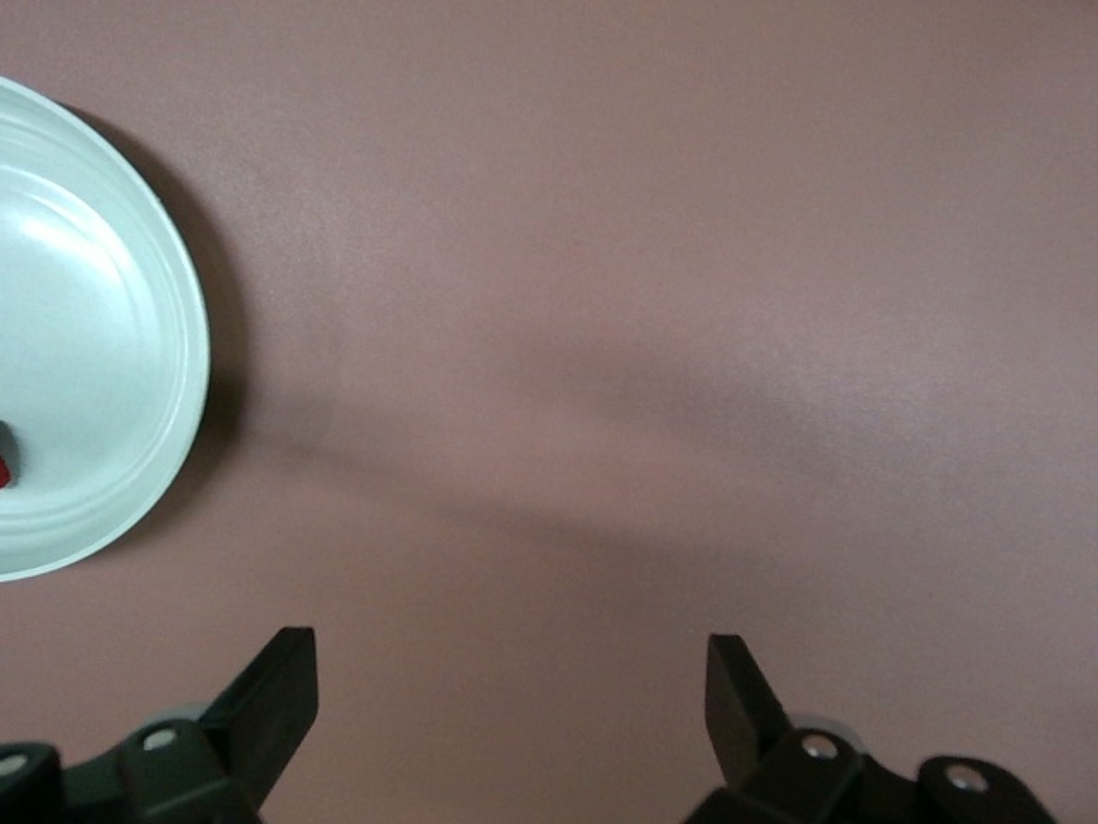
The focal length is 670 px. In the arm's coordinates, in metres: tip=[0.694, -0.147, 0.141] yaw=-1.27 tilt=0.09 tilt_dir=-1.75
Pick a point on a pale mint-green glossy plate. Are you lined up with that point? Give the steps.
Pale mint-green glossy plate: pixel (105, 339)
Where the gripper would land: (507, 515)
Offset right in the picture ≈ -0.166 m
Offset up in the picture ≈ 0.084 m
Picture right, in the arm's axes = (cos(yaw), sin(yaw)) = (cos(-1.27), sin(-1.27)) = (0.296, -0.955)
Picture up, in the arm's axes = (-sin(yaw), cos(yaw)) = (0.955, 0.296)
Move = offset right · picture right + offset up · picture up = -0.166 · (0.296, -0.955) + 0.084 · (0.955, 0.296) = (0.031, 0.183) m
Goal = tip + move = (0.694, -0.147) + (0.031, 0.183) = (0.725, 0.036) m
Distance to move = √(0.031² + 0.183²) = 0.186 m
Lined up (within 0.02 m)? 0.186 ≥ 0.02, so no
